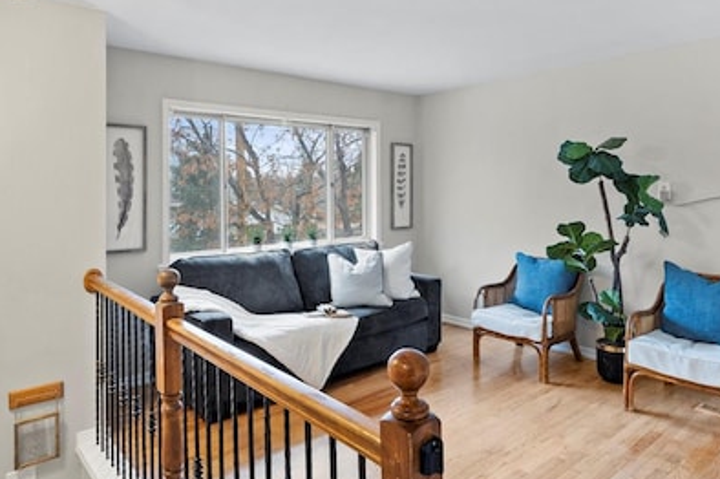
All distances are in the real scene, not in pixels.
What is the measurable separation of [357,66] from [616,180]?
2214mm

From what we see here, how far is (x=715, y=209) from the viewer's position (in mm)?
3586

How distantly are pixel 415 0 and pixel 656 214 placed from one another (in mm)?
2194

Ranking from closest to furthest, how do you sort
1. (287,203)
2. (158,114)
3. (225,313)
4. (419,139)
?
(225,313) < (158,114) < (287,203) < (419,139)

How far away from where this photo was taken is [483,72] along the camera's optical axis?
454cm

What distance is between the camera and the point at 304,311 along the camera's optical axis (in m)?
4.30

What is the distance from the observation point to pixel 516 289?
4474 millimetres

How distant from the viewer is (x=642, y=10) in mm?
2979

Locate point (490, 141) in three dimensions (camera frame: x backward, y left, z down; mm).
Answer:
(-5025, -1286, -964)

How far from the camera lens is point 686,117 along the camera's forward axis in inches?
145

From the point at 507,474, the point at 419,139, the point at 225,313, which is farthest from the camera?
the point at 419,139

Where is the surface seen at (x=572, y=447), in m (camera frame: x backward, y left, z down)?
(-2.87, -1.18, 1.14)

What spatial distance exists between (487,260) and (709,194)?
2.04 metres

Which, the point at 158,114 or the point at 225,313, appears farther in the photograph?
the point at 158,114

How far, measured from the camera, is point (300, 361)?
3.43 m

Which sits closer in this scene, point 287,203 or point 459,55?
point 459,55

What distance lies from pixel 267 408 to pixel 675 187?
3.63m

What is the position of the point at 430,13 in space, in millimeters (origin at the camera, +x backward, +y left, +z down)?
(-3020, -419, -1338)

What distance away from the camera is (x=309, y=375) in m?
3.49

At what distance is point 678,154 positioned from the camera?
3.75 m

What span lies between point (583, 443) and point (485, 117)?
318 centimetres

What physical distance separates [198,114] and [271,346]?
207cm

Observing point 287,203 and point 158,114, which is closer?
point 158,114
